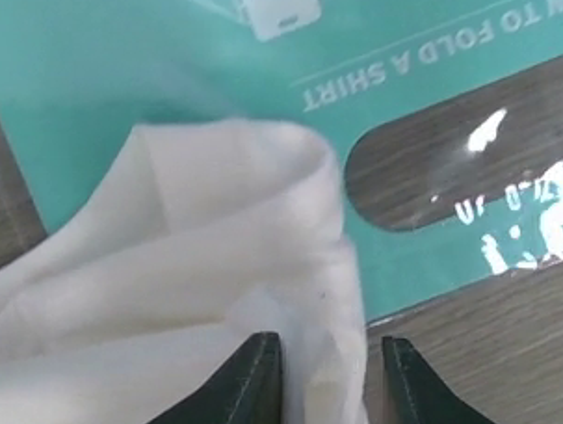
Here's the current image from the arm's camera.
Compute the depth of the surface at column 327, row 106 in camera coordinates.
A. 361 millimetres
B. 65 millimetres
C. 116 millimetres
D. 204 millimetres
D
What's the depth to the surface at column 6, row 365?
A. 192 millimetres
B. 284 millimetres
C. 420 millimetres
A
Estimate the distance from the camera to the surface at column 370, row 19.
A. 202 millimetres
B. 120 millimetres
A
